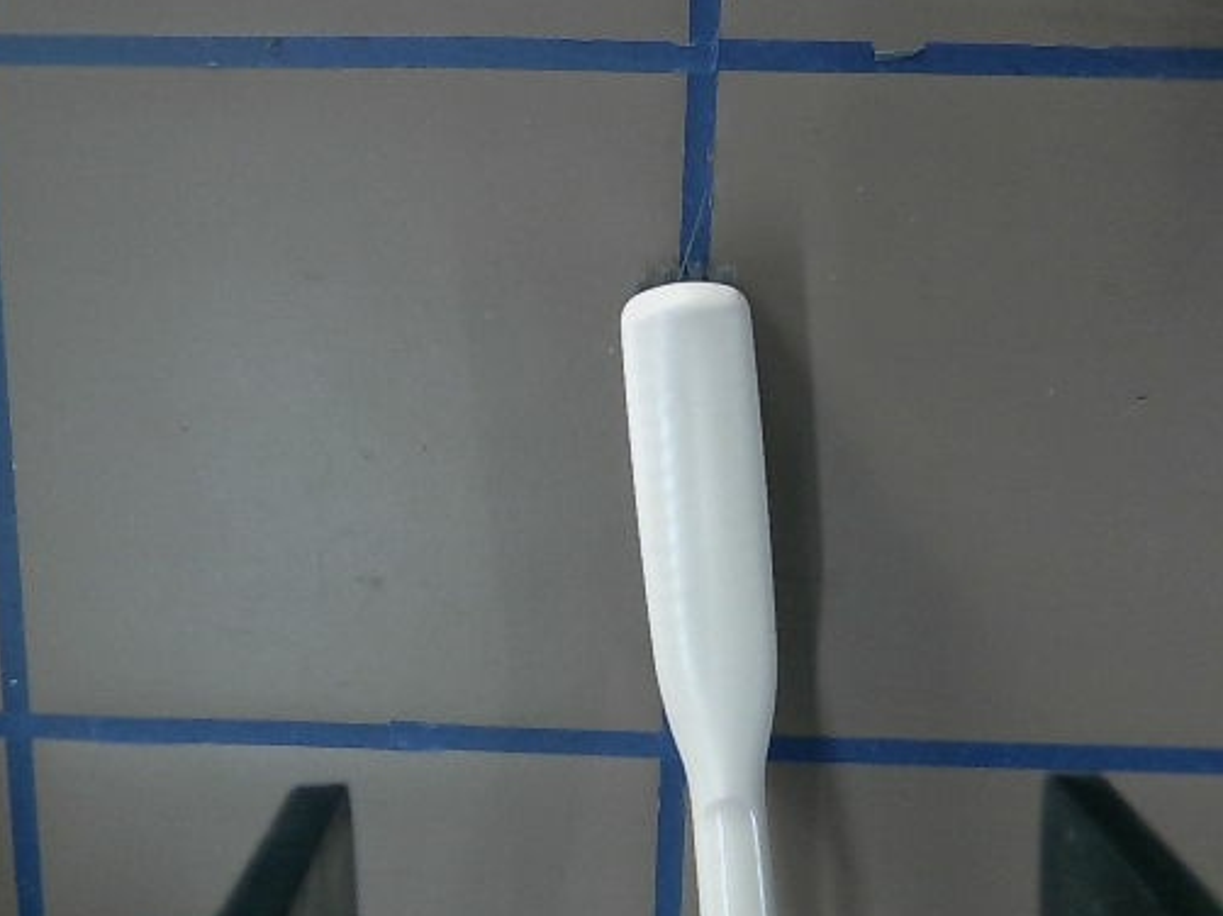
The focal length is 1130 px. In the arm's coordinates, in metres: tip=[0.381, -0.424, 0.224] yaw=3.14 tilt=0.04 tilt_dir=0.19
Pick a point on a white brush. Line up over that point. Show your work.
White brush: at (695, 447)
Spot straight below the gripper: (673, 536)
Gap right in the image ~ 0.007 m
Gap up in the image ~ 0.027 m
Image right, in the arm's axes = (cos(yaw), sin(yaw)) = (cos(3.14), sin(3.14)) = (-1.000, 0.002)
Image up, in the arm's axes = (-sin(yaw), cos(yaw)) = (-0.002, -1.000)
Move = gap right * image right + gap up * image up = 0.007 * (-1.000, 0.002) + 0.027 * (-0.002, -1.000) = (-0.007, -0.027) m
Target = tip + move = (0.381, -0.424) + (-0.007, -0.027) = (0.374, -0.451) m
Distance to move = sqrt((-0.007)**2 + (-0.027)**2) = 0.028 m
Lined up before moving (within 0.02 m)? 0.028 >= 0.02, so no
